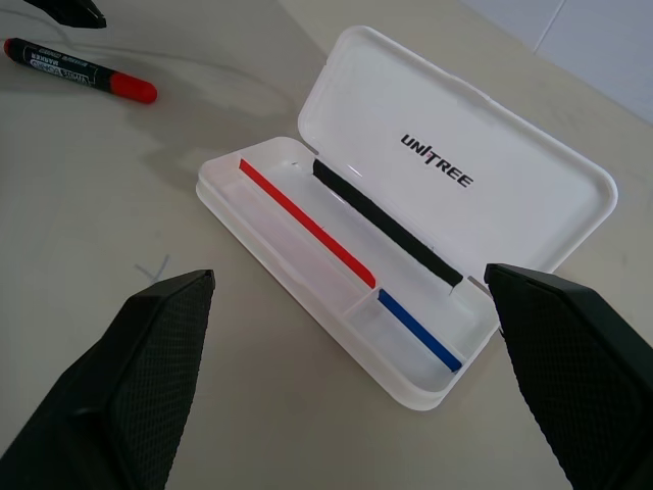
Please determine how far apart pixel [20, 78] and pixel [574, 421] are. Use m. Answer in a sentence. The real-world distance between pixel [20, 78] and pixel [574, 421] is approximately 0.387 metres.
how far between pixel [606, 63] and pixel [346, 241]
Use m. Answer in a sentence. From pixel [606, 63] to pixel [346, 241] it is 0.492 metres.
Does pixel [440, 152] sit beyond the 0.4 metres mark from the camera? no
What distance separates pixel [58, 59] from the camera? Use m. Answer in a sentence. The camera depth at pixel [58, 59] is 0.283 metres.
